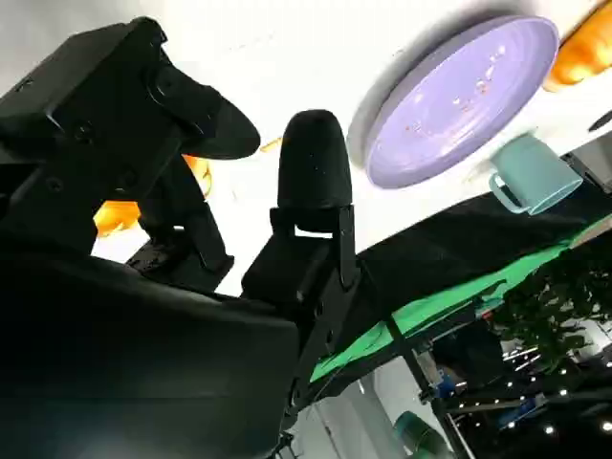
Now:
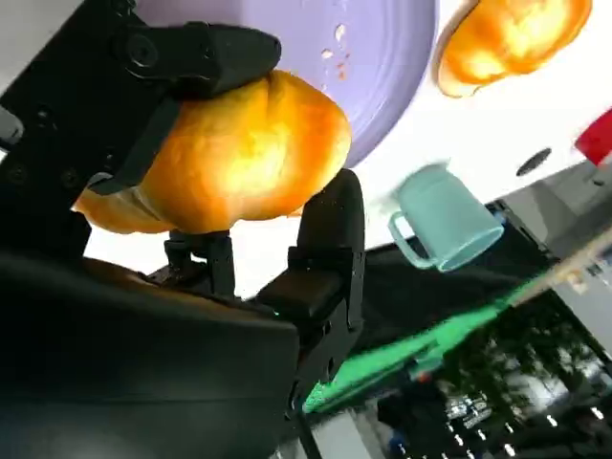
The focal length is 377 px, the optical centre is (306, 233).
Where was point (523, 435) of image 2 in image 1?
[576, 377]
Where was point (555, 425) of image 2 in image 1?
[608, 366]
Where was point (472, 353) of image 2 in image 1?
[527, 296]
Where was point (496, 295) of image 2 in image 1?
[564, 237]
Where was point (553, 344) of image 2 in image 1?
[611, 287]
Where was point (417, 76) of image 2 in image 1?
[533, 87]
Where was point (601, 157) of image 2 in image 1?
out of view
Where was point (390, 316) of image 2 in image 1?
[468, 257]
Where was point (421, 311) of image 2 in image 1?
[494, 252]
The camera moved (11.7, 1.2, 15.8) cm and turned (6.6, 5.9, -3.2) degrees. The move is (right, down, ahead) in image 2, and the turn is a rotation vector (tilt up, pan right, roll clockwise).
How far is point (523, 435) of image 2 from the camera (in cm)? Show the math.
Match in image 1: (576, 377)
Lens distortion: small
Corrected for the turn = (576, 377) rotated by (-6.6, -5.9, 3.2) degrees = (524, 432)
Parallax in y = 432 - 435 = -3 px, too small to triangulate
Estimated depth ≈ 471.0 cm
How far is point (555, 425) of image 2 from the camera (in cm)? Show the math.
Match in image 1: (608, 366)
Lens distortion: small
Corrected for the turn = (608, 366) rotated by (-6.6, -5.9, 3.2) degrees = (553, 421)
Parallax in y = 421 - 425 = -4 px, too small to triangulate
Estimated depth ≈ 455.5 cm
